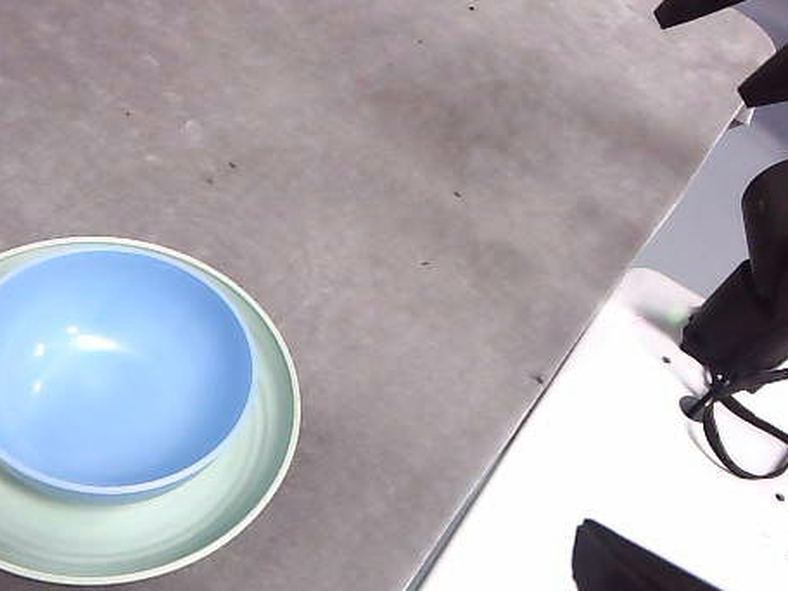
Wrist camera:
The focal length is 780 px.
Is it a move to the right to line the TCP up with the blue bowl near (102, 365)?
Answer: no
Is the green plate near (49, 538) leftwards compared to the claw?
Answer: yes
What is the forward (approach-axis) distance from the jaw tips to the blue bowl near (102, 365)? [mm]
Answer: roughly 285mm
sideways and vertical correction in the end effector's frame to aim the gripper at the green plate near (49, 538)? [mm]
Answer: left by 109mm, then down by 132mm
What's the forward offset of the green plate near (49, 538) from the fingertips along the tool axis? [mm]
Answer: roughly 202mm
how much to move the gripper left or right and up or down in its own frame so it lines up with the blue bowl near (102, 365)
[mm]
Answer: left by 99mm, then down by 79mm
